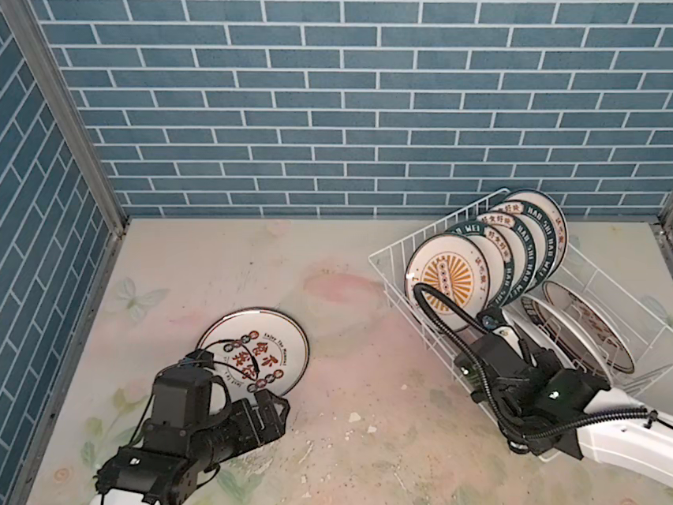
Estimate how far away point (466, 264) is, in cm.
101.2
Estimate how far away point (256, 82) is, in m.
1.02
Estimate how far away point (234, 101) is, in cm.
105.2
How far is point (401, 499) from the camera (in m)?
0.87
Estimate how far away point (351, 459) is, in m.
0.91
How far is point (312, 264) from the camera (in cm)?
116.3
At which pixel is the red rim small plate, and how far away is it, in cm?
(558, 219), 102.9 cm
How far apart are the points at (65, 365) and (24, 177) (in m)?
0.35
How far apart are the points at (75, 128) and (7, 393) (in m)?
0.48
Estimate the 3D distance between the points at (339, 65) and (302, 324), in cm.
45.9
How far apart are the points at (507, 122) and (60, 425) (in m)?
0.94
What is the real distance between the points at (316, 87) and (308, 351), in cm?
46.5
